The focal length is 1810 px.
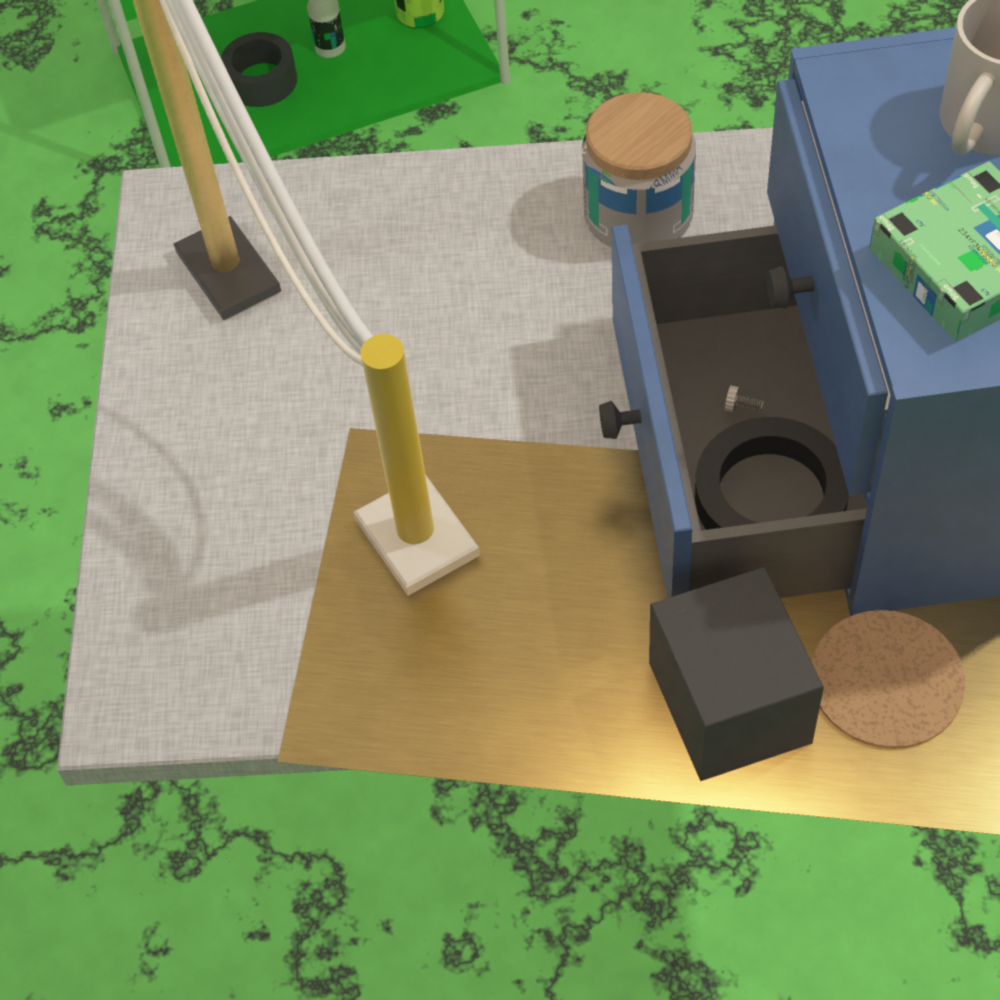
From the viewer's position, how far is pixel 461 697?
1.254 meters

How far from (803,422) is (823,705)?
0.229m

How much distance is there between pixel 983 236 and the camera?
3.538ft

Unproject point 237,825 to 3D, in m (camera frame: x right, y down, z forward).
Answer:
(-0.304, 0.377, 2.102)

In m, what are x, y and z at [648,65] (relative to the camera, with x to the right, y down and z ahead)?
(0.224, -0.654, 2.729)

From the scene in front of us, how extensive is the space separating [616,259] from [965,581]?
0.336 meters

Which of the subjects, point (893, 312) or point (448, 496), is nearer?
point (893, 312)

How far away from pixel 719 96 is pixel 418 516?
158.2cm

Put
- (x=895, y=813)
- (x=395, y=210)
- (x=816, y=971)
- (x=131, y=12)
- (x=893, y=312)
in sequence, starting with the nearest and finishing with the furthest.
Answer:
(x=893, y=312) < (x=895, y=813) < (x=395, y=210) < (x=816, y=971) < (x=131, y=12)

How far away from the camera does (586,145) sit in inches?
55.49

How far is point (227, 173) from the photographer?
5.039 feet

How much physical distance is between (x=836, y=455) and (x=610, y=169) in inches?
11.23

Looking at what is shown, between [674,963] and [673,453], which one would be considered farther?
[674,963]

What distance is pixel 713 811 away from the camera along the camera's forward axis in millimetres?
2076

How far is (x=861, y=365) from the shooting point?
1083mm

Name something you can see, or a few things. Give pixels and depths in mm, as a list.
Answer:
- bolt (740,401): 1346 mm

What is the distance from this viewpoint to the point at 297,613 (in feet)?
4.262

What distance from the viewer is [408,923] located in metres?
2.026
